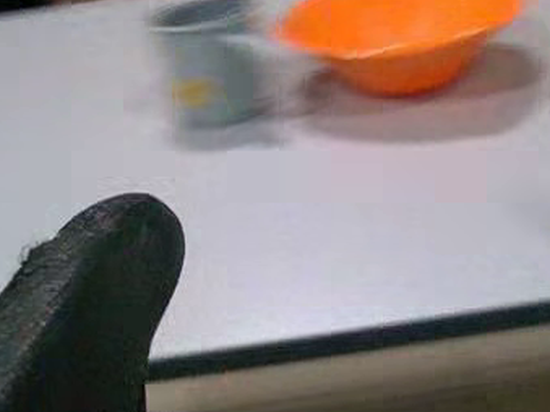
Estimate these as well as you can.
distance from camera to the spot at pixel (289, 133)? Roughly 46.7 cm.
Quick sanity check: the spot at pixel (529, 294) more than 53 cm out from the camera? no
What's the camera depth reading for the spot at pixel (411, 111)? Somewhere near 46.2 cm.
